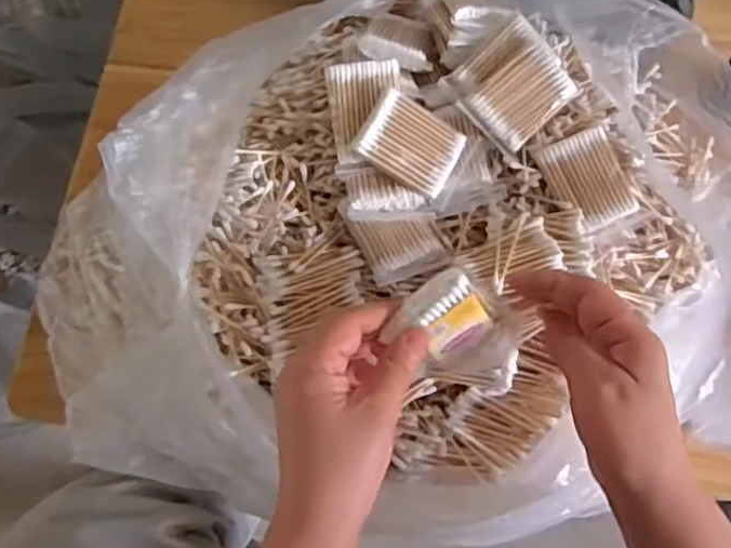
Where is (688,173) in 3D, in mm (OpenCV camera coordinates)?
(264, -82, 585)

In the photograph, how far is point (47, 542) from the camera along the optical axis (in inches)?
19.10

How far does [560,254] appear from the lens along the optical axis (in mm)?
515

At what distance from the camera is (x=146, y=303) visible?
1.833ft

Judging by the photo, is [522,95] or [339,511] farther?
[522,95]

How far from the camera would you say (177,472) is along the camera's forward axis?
50.5 cm

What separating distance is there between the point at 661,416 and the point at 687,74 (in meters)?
0.316

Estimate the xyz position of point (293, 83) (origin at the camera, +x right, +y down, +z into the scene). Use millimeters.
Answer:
(-59, -157, 601)

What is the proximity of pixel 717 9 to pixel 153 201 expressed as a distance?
0.763 metres

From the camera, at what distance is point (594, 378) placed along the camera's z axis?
1.266ft

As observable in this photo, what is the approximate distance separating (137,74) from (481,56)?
0.369 meters

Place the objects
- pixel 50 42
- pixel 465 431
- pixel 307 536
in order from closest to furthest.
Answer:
pixel 307 536 → pixel 465 431 → pixel 50 42

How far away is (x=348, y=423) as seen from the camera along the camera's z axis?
373mm

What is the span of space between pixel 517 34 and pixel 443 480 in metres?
0.346

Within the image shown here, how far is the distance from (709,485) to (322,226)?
0.418 meters

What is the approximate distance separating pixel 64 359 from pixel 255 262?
0.167 meters

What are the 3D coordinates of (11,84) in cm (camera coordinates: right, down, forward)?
(-53.2, -28.5, 111.5)

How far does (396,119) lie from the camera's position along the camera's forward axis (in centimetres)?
53.2

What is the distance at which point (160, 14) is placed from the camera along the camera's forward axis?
0.770 meters

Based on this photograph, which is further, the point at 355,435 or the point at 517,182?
the point at 517,182

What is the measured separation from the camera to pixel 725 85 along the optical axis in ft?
1.708

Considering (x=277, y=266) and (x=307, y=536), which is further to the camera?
(x=277, y=266)

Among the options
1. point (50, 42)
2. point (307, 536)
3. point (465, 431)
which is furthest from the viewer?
point (50, 42)
